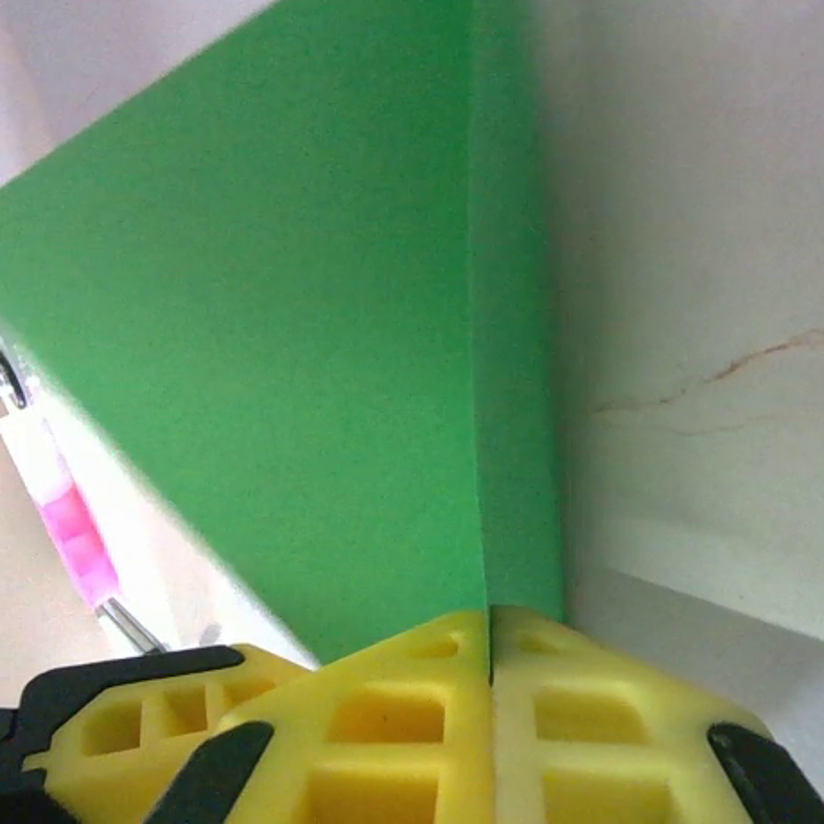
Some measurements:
Q1. In image terms, is the green paper at pixel [275, 271] left of the end effector? Yes or no?
A1. Yes.

Q2. Camera frame question: should the TCP go up or down to point at the green paper at pixel [275, 271]?
A2. Up.

